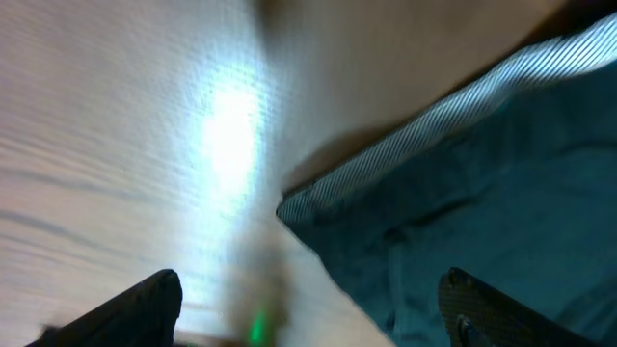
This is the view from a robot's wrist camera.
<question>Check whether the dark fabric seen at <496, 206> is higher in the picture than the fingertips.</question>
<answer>yes</answer>
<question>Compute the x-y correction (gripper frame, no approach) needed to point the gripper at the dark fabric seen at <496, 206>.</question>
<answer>116 mm to the right, then 32 mm down</answer>
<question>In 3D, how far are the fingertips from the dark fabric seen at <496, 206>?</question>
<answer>153 mm</answer>
